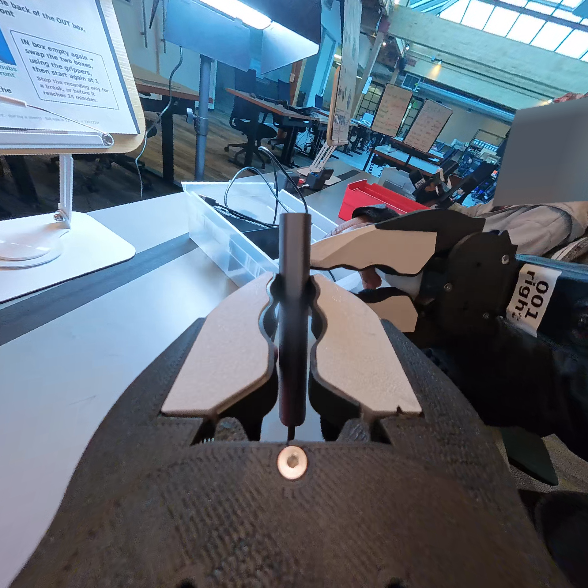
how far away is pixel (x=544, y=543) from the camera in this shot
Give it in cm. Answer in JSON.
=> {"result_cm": 25.6}
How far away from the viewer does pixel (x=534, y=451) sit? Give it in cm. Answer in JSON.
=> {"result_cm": 40.6}
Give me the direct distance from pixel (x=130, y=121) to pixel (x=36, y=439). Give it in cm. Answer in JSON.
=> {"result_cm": 37.8}
